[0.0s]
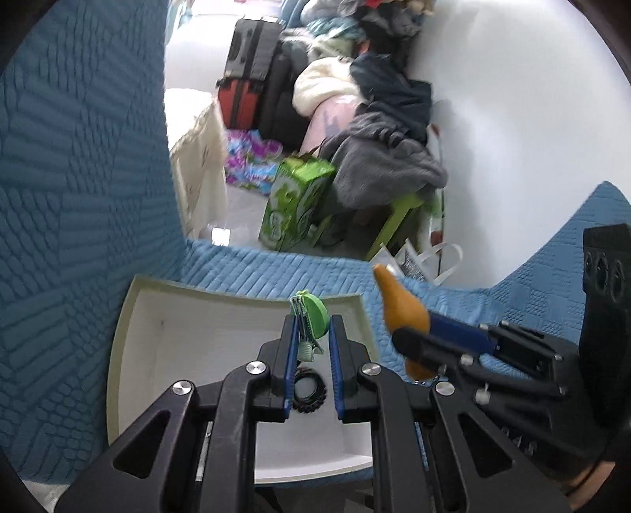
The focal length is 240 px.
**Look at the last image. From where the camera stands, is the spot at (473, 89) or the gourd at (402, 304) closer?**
the gourd at (402, 304)

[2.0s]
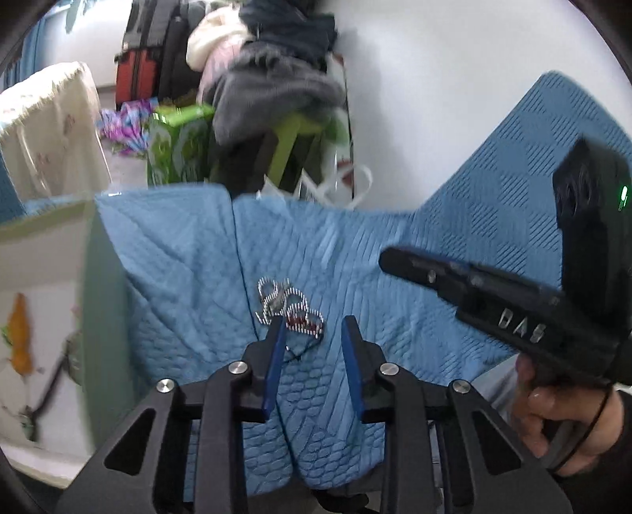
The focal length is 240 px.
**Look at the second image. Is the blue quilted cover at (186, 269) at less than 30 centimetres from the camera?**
yes

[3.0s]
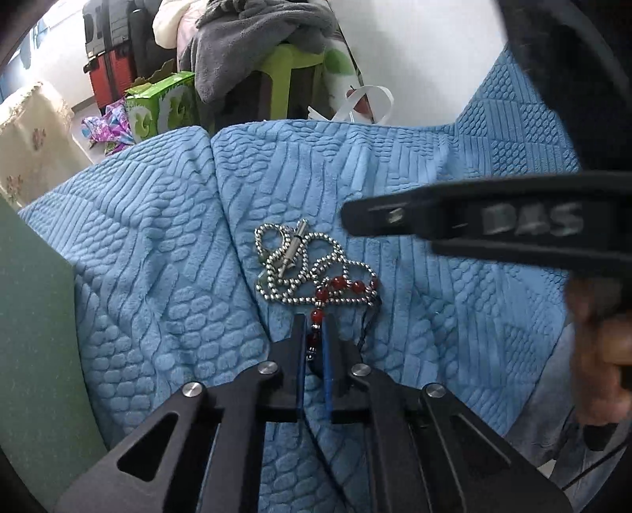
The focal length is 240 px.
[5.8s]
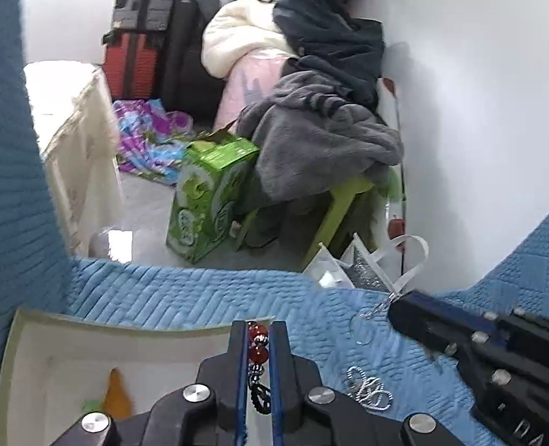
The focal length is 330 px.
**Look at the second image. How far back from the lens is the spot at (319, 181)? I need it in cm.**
approx. 74.2 centimetres

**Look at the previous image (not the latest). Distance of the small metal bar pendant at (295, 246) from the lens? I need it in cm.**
approx. 14.6 centimetres

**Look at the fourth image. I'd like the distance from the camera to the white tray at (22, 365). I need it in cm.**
approx. 20.4 centimetres

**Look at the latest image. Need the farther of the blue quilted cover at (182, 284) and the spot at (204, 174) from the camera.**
the spot at (204, 174)

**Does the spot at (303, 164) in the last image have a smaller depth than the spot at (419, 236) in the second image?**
no

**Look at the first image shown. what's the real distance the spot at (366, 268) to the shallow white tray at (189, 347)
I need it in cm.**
approx. 32.0 centimetres

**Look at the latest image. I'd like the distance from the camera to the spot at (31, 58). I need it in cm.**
approx. 151.0 centimetres

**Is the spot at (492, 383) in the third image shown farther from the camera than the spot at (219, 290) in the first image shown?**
no

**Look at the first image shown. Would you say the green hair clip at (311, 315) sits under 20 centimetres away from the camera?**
yes

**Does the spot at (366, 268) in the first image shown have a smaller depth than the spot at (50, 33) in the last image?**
yes

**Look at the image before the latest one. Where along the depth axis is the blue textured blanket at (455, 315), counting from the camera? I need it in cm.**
approx. 15.2 centimetres

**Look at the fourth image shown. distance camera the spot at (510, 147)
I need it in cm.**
approx. 60.0 centimetres

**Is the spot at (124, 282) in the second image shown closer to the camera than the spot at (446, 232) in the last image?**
yes

